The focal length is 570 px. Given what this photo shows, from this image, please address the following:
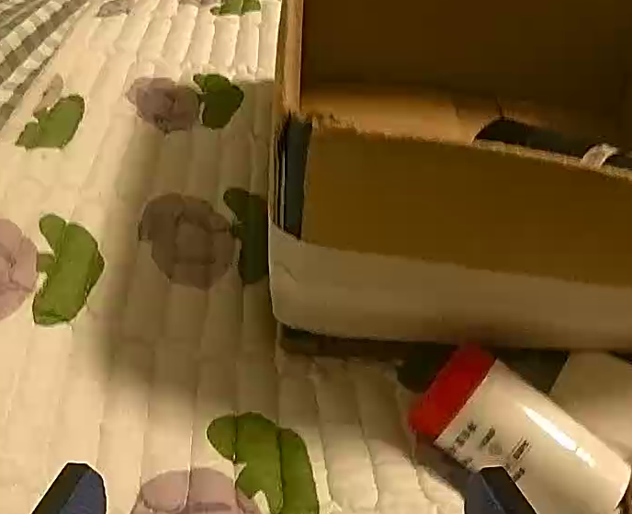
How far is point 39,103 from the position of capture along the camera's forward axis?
0.249 m

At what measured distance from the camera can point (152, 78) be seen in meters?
0.301

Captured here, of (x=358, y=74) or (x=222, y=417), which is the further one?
(x=358, y=74)

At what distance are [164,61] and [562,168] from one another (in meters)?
0.256

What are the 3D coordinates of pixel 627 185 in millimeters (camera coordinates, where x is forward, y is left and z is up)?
(137, -85, 22)

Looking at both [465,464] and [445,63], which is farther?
[445,63]

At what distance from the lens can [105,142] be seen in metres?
0.251

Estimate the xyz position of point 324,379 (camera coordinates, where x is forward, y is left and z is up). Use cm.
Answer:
(20.5, -0.3, -4.5)

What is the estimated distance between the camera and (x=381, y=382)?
0.208 m

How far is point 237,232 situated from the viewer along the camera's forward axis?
240 mm

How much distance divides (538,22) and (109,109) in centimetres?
24.2

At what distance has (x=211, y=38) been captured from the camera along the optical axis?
0.349 meters

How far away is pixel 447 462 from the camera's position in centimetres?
18.2

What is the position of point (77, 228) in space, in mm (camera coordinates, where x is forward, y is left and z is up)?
(210, 94, 13)

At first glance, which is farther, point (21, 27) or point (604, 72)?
point (604, 72)

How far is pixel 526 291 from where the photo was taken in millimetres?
172

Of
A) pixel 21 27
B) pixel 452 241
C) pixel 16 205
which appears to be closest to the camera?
pixel 452 241

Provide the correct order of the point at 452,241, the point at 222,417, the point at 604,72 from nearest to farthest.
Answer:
1. the point at 452,241
2. the point at 222,417
3. the point at 604,72

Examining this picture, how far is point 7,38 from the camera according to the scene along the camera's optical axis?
263 mm

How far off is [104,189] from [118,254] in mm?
37

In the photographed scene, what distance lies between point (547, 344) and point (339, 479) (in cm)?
9.2

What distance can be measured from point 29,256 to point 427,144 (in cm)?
14.6

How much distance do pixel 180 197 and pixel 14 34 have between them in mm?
150
